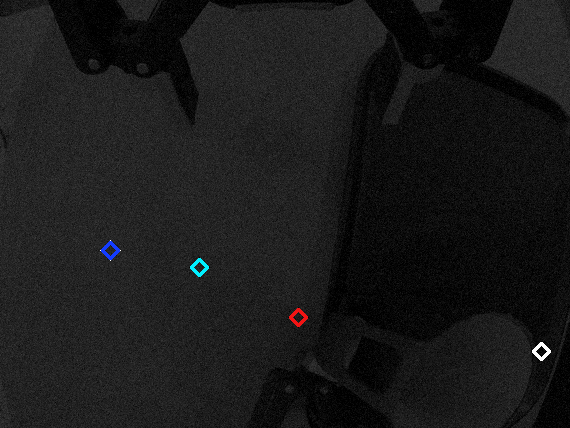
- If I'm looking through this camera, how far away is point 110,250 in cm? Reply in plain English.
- Around 21.9 centimeters.
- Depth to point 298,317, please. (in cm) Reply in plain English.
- Around 22.6 centimeters.
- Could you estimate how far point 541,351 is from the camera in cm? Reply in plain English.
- It's about 23.3 centimeters away.
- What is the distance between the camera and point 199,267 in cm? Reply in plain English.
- I'd say 22.3 centimeters.
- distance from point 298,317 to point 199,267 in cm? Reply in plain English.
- It's about 8.0 centimeters.
